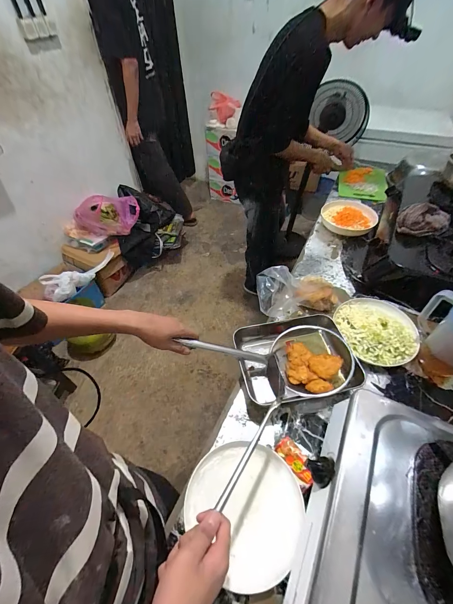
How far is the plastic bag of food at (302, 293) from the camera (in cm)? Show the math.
Edges: (257, 297), (337, 297)
Actual size ≈ 20.6 cm
Apparent size = 337 - 257 = 80 px
Focal length ≈ 270 px
Depth = focal length · actual size / apparent size = 270 · 20.6 / 80 = 69.5 cm
